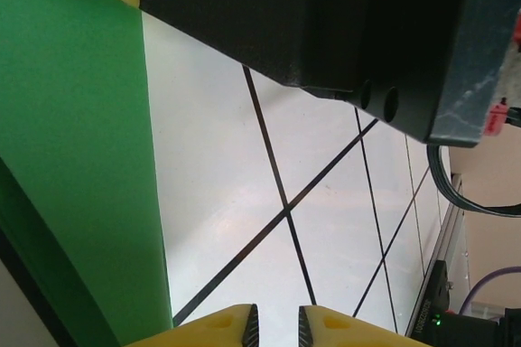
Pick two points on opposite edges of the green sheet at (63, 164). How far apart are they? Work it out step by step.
Real size ~ 3.7 cm
Edges: (10, 170), (153, 156)
Size in the image = sqrt((153 - 10)**2 + (170 - 156)**2) = 144 px
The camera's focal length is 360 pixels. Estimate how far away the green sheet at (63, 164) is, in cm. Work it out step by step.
Distance = focal length * real size / size in the image = 360 * 3.7 / 144 = 9.2 cm
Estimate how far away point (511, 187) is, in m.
0.559
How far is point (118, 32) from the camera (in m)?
0.096
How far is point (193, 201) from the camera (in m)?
0.121
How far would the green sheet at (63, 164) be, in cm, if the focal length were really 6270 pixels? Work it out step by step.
Distance = focal length * real size / size in the image = 6270 * 3.7 / 144 = 161.1 cm
